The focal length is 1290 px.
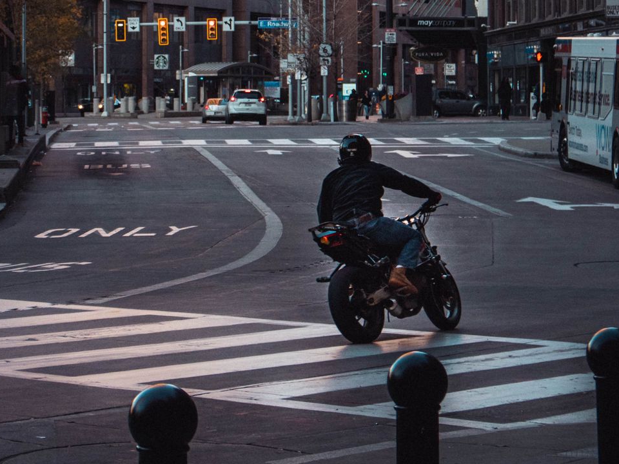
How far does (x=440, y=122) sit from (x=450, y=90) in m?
19.5

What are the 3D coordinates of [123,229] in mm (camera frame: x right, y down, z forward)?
(-2936, -46, 20322)

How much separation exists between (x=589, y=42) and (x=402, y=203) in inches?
328

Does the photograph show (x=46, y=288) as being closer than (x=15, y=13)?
Yes

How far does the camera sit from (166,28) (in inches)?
2861

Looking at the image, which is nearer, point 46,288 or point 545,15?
point 46,288

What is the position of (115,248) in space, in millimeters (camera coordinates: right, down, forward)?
(-2706, 230, 17982)

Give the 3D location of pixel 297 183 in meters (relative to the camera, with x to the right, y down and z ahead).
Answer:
(-0.26, -1.05, 27.72)

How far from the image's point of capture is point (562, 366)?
367 inches

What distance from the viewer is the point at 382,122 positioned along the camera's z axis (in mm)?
59796

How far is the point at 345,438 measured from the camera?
6.93 m

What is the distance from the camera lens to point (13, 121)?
34.2m

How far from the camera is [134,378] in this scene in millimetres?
8752

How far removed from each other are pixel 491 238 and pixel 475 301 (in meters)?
6.14

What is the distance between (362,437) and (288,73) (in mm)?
63626

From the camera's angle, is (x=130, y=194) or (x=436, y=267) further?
(x=130, y=194)

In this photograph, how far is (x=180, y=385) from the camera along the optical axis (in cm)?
863

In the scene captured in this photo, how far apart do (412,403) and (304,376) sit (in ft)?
17.1

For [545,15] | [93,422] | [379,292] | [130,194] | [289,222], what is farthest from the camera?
[545,15]

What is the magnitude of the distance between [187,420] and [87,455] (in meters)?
3.35

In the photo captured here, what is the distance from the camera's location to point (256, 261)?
16.4m

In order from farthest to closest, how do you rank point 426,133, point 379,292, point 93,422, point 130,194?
point 426,133, point 130,194, point 379,292, point 93,422

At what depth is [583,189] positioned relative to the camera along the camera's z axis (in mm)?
27007
